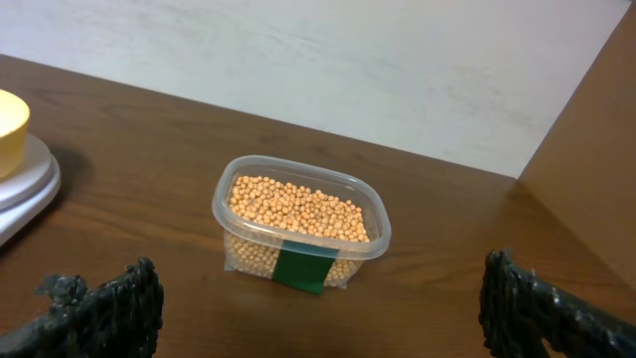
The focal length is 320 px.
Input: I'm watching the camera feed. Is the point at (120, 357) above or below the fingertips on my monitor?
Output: Below
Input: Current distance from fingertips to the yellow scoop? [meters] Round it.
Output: 0.33 metres
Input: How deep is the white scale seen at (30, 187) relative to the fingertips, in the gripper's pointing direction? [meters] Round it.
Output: 0.16 metres
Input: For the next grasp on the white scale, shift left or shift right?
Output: Left
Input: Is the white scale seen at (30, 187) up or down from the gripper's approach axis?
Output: Down
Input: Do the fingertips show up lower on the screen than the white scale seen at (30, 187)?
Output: Yes
